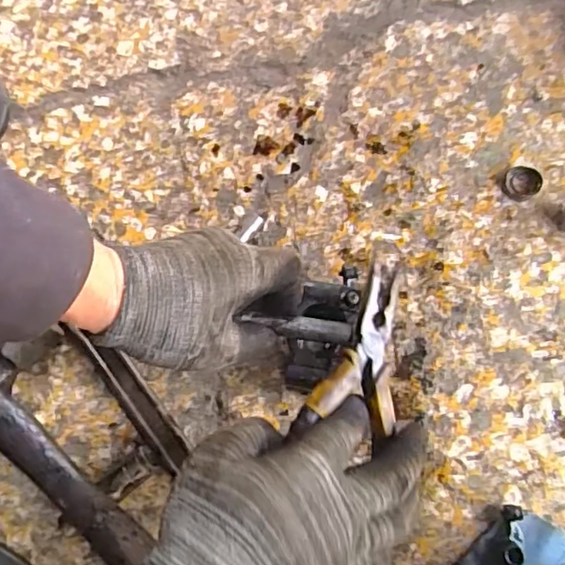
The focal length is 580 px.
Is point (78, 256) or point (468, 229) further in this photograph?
point (468, 229)

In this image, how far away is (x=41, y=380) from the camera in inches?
17.57

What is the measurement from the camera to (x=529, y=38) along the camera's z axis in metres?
0.501

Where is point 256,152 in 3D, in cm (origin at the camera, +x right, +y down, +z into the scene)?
(-2.1, -10.8, 48.4)

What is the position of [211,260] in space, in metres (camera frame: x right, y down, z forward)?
(-0.039, -0.012, 0.316)

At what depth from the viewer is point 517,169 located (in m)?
0.471

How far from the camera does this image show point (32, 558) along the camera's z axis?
420 millimetres

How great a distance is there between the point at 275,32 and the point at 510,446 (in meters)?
0.387

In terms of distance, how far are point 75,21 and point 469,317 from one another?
0.420m

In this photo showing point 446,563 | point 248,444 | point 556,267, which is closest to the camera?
point 248,444

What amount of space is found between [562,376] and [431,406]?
0.101 metres

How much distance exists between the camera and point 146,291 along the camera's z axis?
0.976 feet

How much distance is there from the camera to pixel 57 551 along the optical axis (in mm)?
421

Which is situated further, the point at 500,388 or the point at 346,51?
the point at 346,51

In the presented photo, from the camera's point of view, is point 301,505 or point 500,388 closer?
point 301,505

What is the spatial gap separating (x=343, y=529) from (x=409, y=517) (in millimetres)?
52

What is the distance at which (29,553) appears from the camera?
421mm

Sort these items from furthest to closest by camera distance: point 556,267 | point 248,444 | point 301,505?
point 556,267 > point 248,444 > point 301,505

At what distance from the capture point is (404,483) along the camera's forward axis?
302mm

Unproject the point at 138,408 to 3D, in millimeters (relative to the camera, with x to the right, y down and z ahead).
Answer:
(-108, 94, 436)

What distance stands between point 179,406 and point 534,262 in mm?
297

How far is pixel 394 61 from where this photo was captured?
499mm

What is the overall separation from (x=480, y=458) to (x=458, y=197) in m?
0.202
